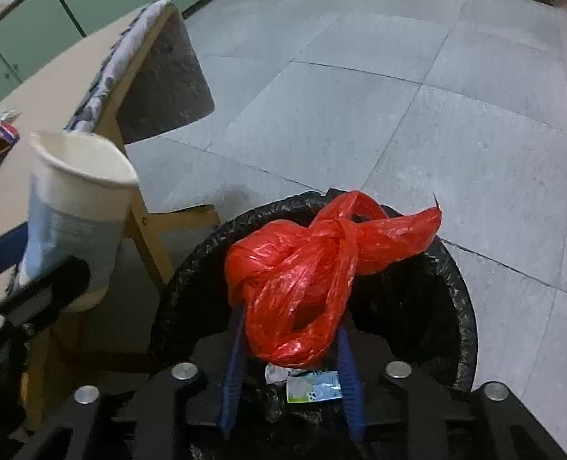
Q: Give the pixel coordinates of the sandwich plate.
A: Not found
Q: Which has the larger distance to the camera, point (545, 95) or point (272, 319)?
A: Point (545, 95)
